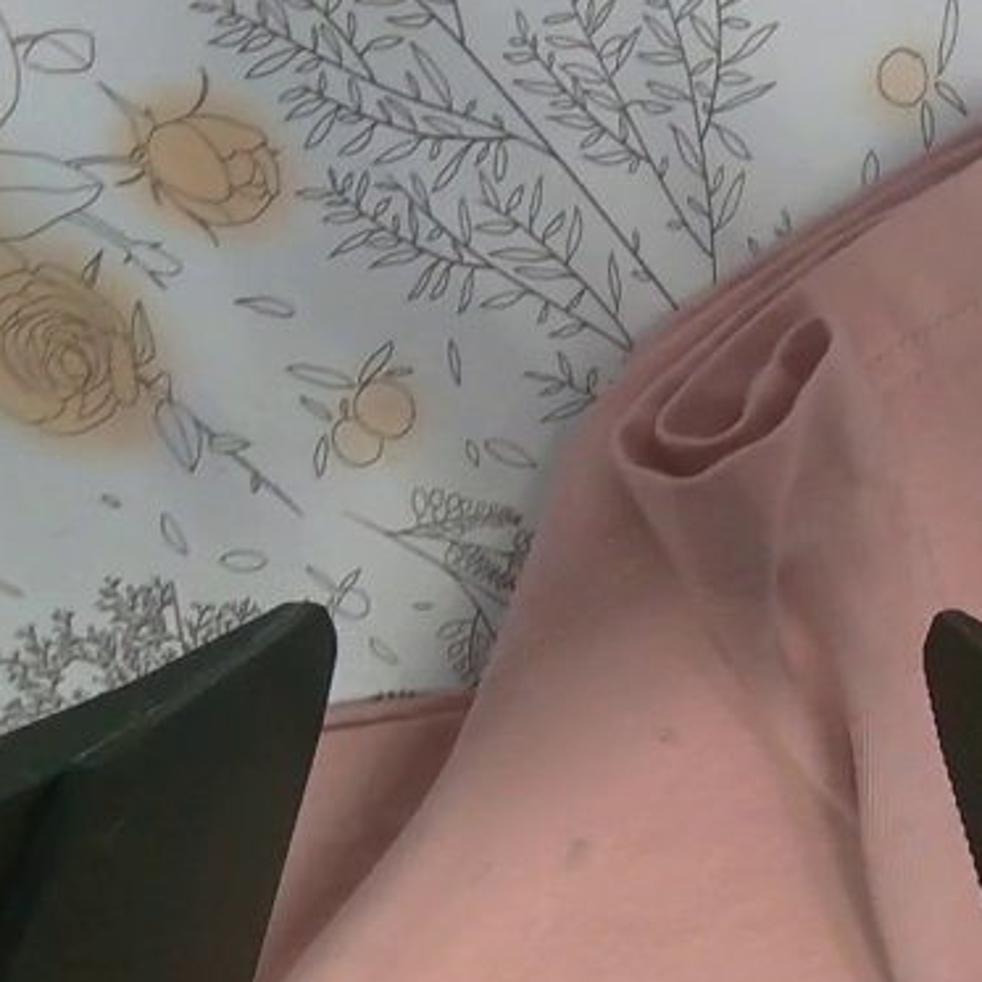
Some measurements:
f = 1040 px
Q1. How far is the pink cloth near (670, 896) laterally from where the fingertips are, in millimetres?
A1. Right 10 mm

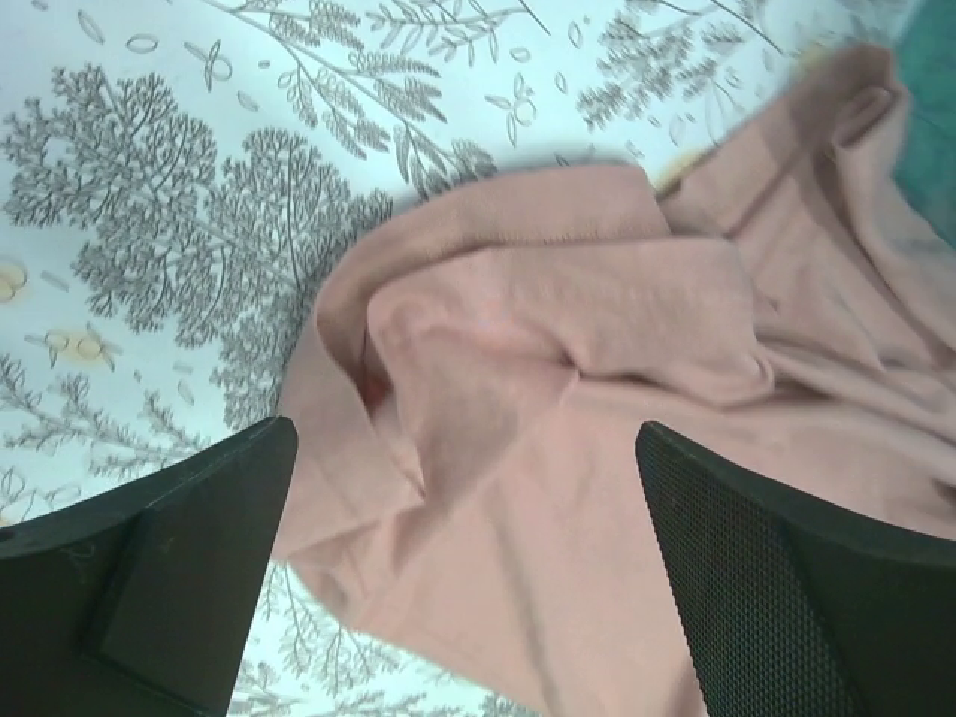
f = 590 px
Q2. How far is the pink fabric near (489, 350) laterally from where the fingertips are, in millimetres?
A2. Right 10 mm

